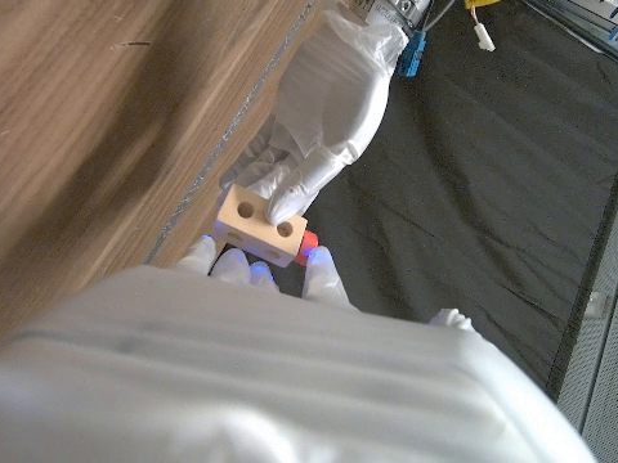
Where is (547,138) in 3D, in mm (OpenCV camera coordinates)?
(641, -230, 788)

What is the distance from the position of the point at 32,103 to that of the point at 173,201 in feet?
0.651

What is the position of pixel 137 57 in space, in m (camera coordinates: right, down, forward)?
(-0.143, -0.133, 0.239)

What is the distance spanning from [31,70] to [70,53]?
2.6 cm

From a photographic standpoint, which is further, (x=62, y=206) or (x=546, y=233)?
(x=546, y=233)

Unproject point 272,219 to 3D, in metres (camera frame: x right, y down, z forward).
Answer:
(-0.030, -0.009, 0.230)

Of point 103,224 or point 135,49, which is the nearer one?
point 135,49

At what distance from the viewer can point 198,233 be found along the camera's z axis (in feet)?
1.632

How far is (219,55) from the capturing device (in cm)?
33.5

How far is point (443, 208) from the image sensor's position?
0.729m

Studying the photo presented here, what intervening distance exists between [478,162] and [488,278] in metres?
0.279

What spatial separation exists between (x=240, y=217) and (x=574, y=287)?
2.835 ft

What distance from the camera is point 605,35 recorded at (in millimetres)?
1563

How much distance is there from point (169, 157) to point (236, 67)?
0.142 meters

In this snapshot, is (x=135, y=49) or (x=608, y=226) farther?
(x=608, y=226)

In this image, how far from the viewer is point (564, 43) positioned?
856 millimetres

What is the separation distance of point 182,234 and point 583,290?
0.917 m

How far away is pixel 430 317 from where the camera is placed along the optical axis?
0.663 meters

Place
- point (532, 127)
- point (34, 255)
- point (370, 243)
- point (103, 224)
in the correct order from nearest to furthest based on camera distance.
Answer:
point (34, 255) → point (103, 224) → point (370, 243) → point (532, 127)

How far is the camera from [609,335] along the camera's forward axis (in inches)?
49.39

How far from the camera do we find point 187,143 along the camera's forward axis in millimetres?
351

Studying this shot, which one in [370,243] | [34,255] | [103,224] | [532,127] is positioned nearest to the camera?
[34,255]

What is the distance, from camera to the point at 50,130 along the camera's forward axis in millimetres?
202
